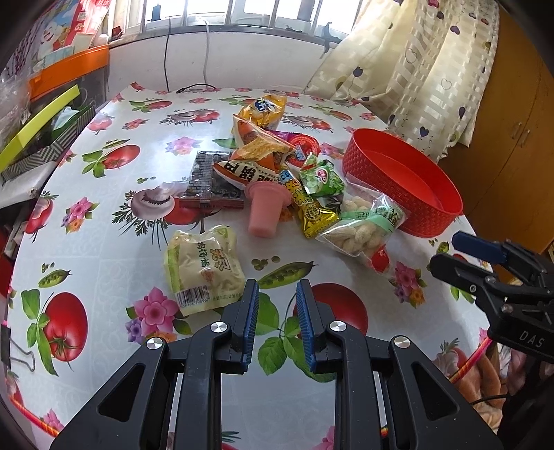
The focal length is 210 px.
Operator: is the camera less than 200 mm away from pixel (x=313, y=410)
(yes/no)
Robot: Yes
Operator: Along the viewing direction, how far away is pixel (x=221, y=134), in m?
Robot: 0.318 m
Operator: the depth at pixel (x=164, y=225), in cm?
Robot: 19.0 cm
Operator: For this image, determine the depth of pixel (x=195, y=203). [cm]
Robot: 20.5 cm
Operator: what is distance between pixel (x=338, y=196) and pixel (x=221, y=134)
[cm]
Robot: 21.2 cm
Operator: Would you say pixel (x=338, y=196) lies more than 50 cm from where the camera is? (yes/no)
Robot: No
